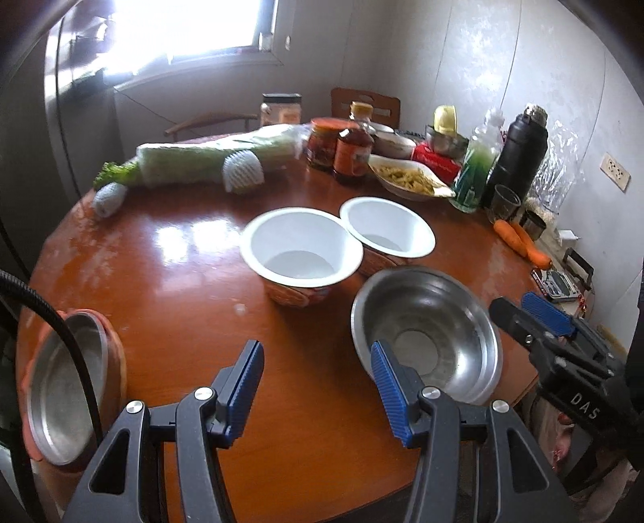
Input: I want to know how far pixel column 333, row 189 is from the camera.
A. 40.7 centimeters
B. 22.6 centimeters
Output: A.
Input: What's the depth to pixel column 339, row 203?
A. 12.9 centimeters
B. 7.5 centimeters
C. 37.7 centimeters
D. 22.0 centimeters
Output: C.
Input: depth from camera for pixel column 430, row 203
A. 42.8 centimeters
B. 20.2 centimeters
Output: A.
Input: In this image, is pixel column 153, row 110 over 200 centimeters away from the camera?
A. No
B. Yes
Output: A.
